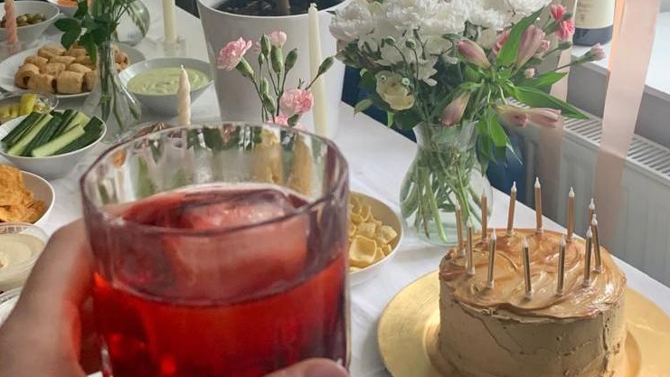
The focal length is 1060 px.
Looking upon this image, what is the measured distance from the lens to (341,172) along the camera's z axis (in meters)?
0.55

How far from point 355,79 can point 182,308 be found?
156cm

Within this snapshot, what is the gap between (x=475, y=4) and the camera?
3.51 feet

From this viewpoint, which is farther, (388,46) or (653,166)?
(653,166)

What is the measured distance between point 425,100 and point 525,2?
140 mm

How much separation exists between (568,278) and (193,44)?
1.16 metres

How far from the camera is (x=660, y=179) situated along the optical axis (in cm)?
141

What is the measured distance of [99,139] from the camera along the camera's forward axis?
1.44 meters

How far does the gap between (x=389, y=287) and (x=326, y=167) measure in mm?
605

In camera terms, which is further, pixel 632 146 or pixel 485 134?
pixel 632 146

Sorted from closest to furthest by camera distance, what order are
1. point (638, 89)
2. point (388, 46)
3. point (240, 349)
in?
point (240, 349) → point (388, 46) → point (638, 89)

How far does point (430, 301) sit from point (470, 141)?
0.60 ft

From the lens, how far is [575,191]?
1.56 meters

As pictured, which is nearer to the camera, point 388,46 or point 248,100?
point 388,46

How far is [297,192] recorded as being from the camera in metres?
0.57

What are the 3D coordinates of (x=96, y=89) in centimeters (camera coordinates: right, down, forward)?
(-35, -14, 154)

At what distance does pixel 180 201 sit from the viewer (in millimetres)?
557

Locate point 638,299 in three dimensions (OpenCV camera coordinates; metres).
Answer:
(0.31, 0.11, 1.09)

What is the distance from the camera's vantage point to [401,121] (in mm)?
1126

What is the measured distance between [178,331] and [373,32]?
0.66m

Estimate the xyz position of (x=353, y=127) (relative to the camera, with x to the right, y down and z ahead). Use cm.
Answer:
(3, -9, 158)

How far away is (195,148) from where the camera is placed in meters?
0.59

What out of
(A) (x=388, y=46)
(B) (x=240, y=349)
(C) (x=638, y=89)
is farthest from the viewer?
(C) (x=638, y=89)
